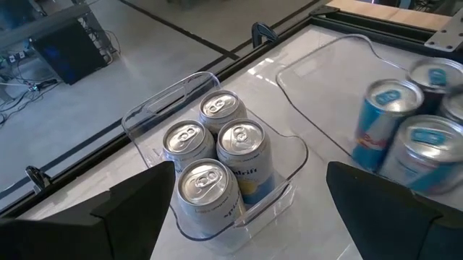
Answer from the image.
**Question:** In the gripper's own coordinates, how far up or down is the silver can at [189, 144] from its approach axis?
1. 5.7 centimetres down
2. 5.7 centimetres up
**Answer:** 1.

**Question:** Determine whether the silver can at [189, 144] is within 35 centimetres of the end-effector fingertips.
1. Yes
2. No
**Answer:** 1.

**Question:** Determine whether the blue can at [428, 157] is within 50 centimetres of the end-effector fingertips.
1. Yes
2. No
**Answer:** 1.

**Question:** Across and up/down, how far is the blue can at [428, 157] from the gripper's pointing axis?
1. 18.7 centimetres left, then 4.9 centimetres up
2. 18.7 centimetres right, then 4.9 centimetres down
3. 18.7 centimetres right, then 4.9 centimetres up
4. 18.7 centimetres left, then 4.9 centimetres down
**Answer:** 2.

